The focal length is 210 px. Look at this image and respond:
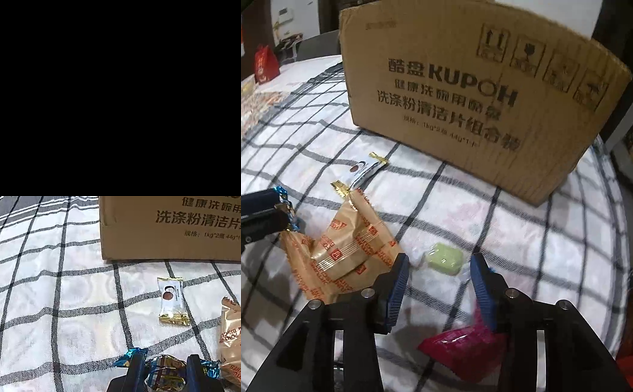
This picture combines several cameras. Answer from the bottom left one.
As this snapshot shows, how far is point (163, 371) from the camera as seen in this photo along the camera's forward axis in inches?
4.54

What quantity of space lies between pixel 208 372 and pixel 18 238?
29.1cm

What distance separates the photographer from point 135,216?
184 mm

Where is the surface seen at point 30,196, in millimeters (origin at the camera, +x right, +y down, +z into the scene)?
(-202, -206, 391)

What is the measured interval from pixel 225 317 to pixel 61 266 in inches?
6.88

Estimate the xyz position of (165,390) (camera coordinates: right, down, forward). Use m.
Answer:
(0.027, 0.062, 0.122)

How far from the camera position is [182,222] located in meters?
0.19

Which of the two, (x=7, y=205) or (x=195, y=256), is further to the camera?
(x=7, y=205)

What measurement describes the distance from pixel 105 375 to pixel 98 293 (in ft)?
0.26

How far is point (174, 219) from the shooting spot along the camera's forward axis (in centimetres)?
18.7

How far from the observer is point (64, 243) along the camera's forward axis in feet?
0.85

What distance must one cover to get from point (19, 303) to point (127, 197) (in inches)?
5.56

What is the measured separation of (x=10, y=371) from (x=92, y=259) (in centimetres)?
14.4

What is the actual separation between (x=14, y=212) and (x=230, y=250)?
36.6cm

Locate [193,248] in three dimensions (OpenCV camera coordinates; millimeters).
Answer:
(76, -49, 213)

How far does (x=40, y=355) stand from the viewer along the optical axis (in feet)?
0.52

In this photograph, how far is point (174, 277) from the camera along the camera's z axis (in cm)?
21.4

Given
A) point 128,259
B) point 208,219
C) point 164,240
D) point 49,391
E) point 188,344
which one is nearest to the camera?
point 49,391

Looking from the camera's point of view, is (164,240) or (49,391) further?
(164,240)

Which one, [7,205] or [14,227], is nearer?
[14,227]

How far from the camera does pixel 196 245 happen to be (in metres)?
0.21

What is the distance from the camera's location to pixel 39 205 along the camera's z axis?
352 mm

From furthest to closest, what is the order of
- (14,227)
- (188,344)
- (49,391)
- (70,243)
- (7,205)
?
(7,205) → (14,227) → (70,243) → (188,344) → (49,391)
